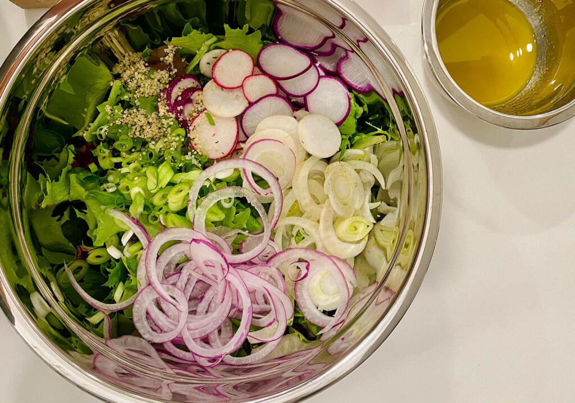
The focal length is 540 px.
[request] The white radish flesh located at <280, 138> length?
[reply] Maybe 0.034 m.
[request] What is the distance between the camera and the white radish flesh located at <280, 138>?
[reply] Maybe 0.346 m.
